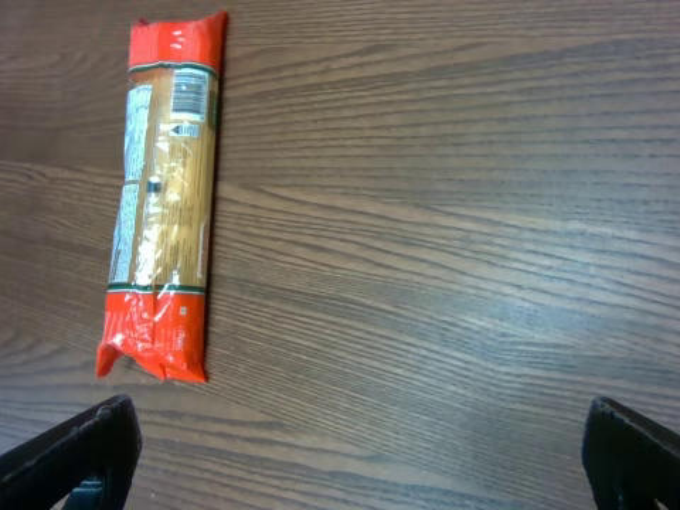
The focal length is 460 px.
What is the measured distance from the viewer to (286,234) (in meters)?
0.344

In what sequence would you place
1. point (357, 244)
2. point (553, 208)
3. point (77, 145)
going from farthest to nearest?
point (77, 145) > point (357, 244) > point (553, 208)

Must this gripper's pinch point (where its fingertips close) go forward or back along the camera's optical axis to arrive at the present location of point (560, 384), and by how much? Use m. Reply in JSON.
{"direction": "forward", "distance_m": 0.160}

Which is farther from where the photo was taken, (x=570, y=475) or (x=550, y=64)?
(x=550, y=64)

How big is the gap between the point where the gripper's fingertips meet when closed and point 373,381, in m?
0.209

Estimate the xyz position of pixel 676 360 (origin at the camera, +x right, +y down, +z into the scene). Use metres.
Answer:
(0.179, 0.056, 0.235)

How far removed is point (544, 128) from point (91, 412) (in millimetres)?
288

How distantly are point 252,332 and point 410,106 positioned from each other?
199 millimetres

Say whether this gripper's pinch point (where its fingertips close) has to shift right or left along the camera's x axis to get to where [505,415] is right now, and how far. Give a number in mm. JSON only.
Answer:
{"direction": "right", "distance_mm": 93}

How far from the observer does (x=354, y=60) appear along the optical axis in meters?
0.350

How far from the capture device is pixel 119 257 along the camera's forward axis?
0.347 metres

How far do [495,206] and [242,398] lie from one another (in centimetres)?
22.0

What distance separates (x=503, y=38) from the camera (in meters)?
0.307

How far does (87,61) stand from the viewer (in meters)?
0.478

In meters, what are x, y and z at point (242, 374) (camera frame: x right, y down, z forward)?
(-0.070, 0.087, 0.336)

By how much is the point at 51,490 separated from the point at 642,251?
28.3 cm

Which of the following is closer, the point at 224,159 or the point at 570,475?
the point at 570,475

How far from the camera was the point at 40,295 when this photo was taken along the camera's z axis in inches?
17.19

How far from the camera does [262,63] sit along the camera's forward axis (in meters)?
0.386

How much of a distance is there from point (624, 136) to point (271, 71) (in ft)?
0.873

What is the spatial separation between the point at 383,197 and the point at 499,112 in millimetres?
95

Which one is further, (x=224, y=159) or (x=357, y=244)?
(x=224, y=159)

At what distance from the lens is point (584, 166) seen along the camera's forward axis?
0.271m

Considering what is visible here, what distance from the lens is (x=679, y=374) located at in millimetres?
234

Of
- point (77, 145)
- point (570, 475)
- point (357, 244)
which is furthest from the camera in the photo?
point (77, 145)

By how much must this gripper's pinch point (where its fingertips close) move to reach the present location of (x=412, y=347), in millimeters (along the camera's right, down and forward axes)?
(43, 25, 197)

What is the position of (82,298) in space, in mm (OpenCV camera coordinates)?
(-227, 38, 414)
